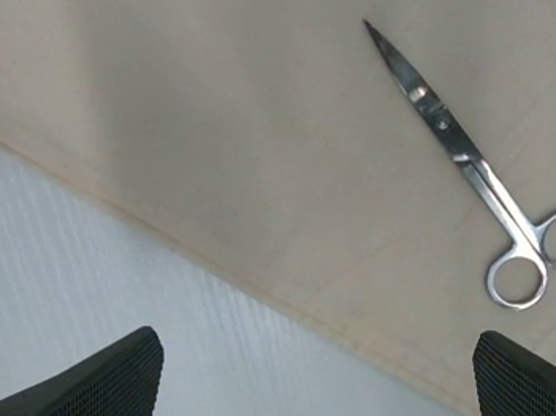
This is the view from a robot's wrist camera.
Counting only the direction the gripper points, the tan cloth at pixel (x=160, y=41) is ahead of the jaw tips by 4.8 inches.
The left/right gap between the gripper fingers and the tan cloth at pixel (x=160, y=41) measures 2.2 inches left.
